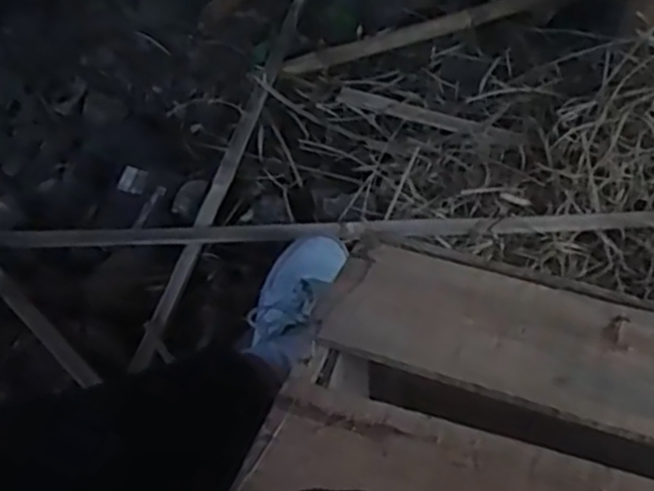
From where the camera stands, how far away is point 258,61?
3.931 feet

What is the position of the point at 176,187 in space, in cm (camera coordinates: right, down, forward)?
(-21.3, -8.3, 104.6)

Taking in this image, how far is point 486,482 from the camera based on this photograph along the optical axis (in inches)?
14.27

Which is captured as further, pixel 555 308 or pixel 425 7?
pixel 425 7

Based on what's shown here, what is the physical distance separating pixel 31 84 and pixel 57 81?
0.136 feet

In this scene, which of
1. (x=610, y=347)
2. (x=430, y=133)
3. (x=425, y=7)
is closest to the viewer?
(x=610, y=347)

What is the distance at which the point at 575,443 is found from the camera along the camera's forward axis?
55.8 centimetres

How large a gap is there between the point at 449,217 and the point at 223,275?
301 millimetres

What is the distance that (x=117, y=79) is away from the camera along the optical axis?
3.975 ft

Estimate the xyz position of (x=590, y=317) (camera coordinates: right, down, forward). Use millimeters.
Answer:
(159, 44, 434)

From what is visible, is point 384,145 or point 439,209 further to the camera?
point 384,145

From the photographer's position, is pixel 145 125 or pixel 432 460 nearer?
pixel 432 460

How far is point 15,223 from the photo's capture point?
106.8 cm

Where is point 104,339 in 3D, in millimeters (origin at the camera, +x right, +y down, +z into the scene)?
(-263, 111, 876)

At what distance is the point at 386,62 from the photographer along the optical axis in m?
1.226

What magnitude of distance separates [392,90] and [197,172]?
0.353 meters

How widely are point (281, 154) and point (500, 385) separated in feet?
2.413

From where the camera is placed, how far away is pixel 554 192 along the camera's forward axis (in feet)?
3.082

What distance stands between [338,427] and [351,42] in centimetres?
98.0

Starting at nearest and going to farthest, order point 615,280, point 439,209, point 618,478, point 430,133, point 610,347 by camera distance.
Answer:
1. point 618,478
2. point 610,347
3. point 615,280
4. point 439,209
5. point 430,133

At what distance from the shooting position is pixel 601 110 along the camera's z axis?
943 mm

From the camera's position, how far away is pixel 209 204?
40.19 inches

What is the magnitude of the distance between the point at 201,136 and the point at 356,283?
73.9cm
